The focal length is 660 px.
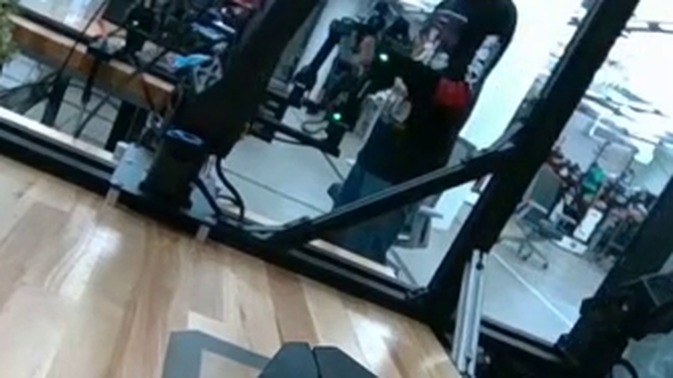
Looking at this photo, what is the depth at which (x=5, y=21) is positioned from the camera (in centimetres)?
58.6

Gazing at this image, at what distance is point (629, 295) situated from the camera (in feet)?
3.029

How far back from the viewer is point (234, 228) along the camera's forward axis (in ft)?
2.587

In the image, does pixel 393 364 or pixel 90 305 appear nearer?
pixel 90 305

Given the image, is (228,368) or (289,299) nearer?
(228,368)

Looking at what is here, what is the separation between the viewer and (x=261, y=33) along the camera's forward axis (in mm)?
664

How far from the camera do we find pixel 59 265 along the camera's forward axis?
531 mm

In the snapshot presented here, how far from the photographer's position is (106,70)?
1.840 m

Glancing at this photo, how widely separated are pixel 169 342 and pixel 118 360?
0.209 ft

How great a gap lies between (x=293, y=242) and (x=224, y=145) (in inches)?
6.29

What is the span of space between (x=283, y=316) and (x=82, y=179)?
289 millimetres

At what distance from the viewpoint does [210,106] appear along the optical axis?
705 millimetres

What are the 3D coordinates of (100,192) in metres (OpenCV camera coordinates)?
(-0.275, 0.003, 0.745)

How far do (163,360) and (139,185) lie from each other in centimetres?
32.4

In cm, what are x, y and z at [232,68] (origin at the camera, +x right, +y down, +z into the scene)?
(-10.8, -12.2, 68.3)

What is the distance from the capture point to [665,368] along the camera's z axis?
2939 mm

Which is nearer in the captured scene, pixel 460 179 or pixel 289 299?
pixel 289 299
